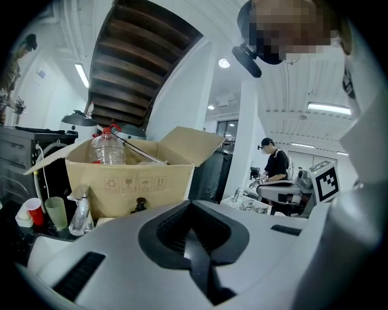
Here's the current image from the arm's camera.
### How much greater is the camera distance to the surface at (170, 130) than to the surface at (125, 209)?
approximately 77.3 centimetres

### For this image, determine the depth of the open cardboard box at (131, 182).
approximately 28.7 centimetres

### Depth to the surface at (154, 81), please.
approximately 120.7 centimetres

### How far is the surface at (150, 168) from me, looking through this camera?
approximately 31.7 centimetres

